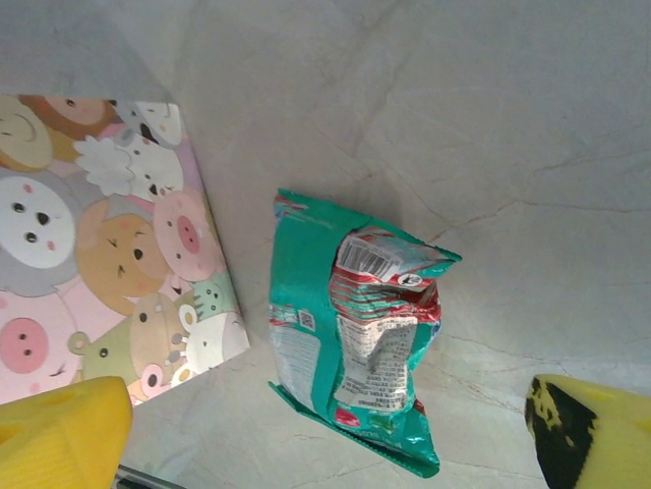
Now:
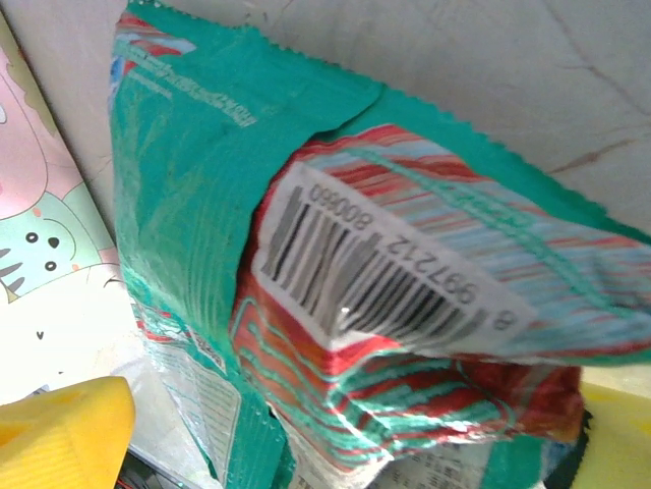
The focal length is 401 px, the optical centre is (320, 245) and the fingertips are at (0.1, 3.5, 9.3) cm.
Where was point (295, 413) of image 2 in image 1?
[348, 304]
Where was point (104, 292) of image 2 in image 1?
[231, 327]
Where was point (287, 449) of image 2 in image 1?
[341, 361]
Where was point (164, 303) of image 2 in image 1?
[290, 300]
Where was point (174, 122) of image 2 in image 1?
[305, 229]
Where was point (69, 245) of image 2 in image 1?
[221, 298]
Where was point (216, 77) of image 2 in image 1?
[318, 216]
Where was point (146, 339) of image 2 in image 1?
[274, 327]
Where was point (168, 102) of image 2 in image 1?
[303, 223]
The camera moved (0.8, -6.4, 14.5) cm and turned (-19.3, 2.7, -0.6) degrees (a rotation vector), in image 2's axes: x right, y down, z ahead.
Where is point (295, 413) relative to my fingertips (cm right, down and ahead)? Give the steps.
Match in image 1: (348, 304)
Lens distortion: small
With the camera's turn undone = (348, 304) rotated by (19.3, -2.7, 0.6) degrees = (329, 168)
Disparity in y = 168 - 413 = -245 px
Pixels from centre = 168 - 245 = -77 px
Depth = (focal length * move down - pixels from centre * move ahead) / disparity = (401 * (-6.4) - (-77) * 14.5) / (-245) = (-2566.4 - (-1116.5)) / (-245) = -1449.9 / (-245) = 5.9 cm
Right of the camera = (x - centre x) * depth / focal length = (295 - 320) * 5.9 / 401 = -0.4 cm
Down from the camera = (y - centre y) * depth / focal length = (413 - 245) * 5.9 / 401 = 2.5 cm
Offset = (right, down, depth) - fingertips = (-0.4, 2.5, 5.9) - (0.1, 3.5, 9.3) = (-0.5, -1.0, -3.4) cm
Would closing now pinch that exact spot? no
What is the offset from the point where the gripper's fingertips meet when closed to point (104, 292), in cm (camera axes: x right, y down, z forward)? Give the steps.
Match in image 1: (231, 327)
Lens distortion: small
With the camera's turn undone = (231, 327) rotated by (19.3, -2.7, 0.6) degrees = (212, 190)
Disparity in x = 212 - 104 = 108 px
Pixels from centre = 212 - 320 = -108 px
Depth = (focal length * move right - pixels from centre * move ahead) / disparity = (401 * 0.8 - (-108) * 14.5) / 108 = (320.8 - (-1566)) / 108 = 1886.8 / 108 = 17.5 cm
Right of the camera = (x - centre x) * depth / focal length = (104 - 320) * 17.5 / 401 = -9.4 cm
Down from the camera = (y - centre y) * depth / focal length = (292 - 245) * 17.5 / 401 = 2.1 cm
Offset = (right, down, depth) - fingertips = (-9.4, 2.1, 17.5) - (0.1, 3.5, 9.3) = (-9.5, -1.4, 8.2) cm
Would closing now pinch that exact spot? no
